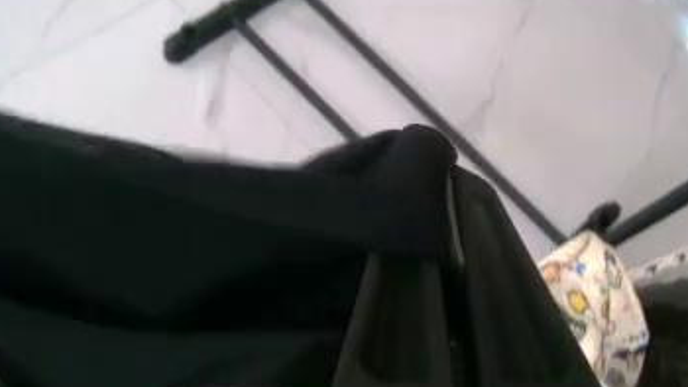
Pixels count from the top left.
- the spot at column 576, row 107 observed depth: 47.8 in
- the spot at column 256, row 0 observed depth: 45.4 in
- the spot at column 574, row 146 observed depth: 46.4 in
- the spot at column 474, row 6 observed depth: 49.9 in
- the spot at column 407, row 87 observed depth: 45.9 in
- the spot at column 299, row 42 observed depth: 45.9 in
